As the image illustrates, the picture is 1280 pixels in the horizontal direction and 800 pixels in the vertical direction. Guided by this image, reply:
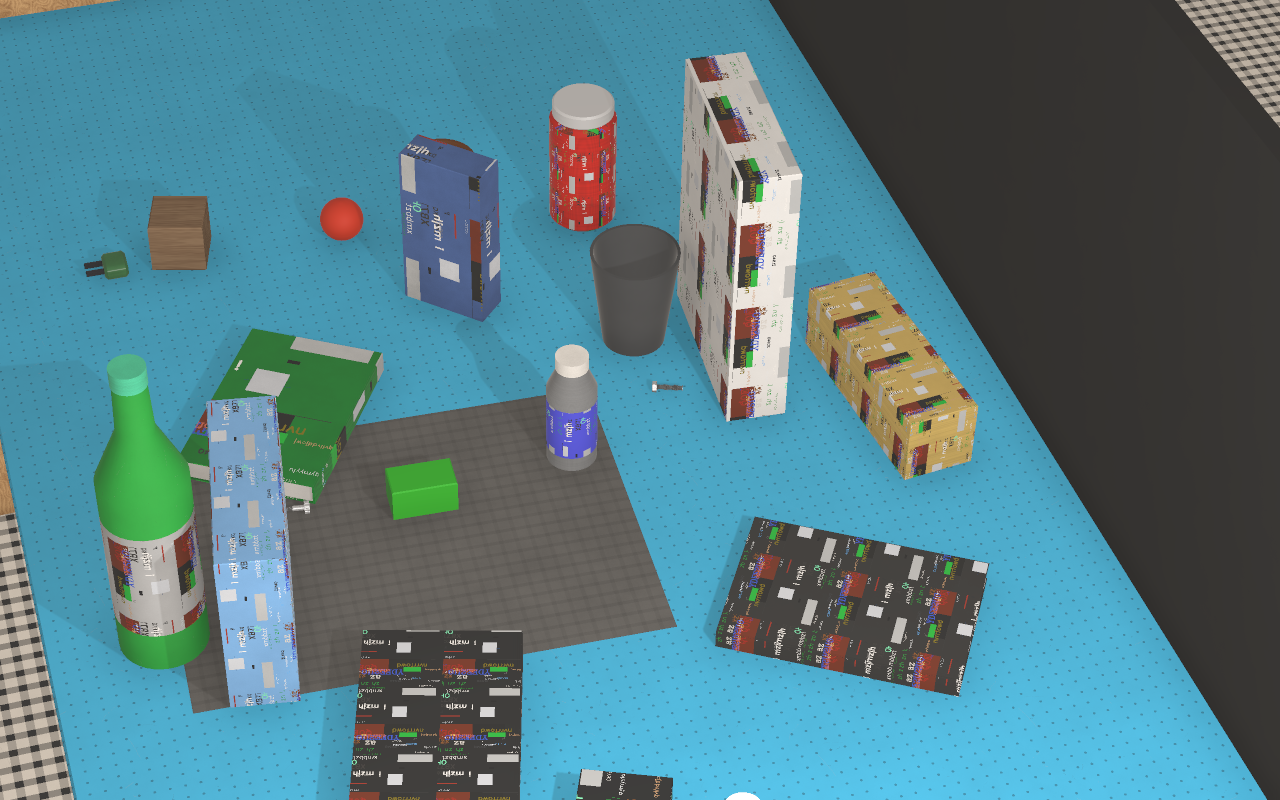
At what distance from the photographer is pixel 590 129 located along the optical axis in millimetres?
2632

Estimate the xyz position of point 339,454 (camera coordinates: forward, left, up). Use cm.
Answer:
(246.2, 27.2, -4.9)

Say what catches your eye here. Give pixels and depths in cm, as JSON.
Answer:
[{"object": "box", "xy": [737, 234], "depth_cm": 236.2}, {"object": "ball", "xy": [341, 219], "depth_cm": 266.8}]

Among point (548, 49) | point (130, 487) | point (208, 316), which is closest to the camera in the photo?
point (130, 487)

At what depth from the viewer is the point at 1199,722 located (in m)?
2.243

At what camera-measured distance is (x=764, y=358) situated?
8.093ft

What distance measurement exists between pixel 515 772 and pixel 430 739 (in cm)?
7.7

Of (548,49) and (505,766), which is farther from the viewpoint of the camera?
(548,49)

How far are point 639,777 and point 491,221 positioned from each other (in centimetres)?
62.9

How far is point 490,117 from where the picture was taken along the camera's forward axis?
9.377 feet

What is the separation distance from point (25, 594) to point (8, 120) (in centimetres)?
73.5

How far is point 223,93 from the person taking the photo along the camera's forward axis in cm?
288.1

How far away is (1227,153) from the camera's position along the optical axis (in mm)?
2039

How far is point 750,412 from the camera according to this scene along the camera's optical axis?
2.507 meters

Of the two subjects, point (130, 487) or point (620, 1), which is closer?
point (130, 487)

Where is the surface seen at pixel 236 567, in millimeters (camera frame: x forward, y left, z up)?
(2129, 316, -131)

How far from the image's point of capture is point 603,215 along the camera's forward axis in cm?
270.5

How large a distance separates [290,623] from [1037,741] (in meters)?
0.615
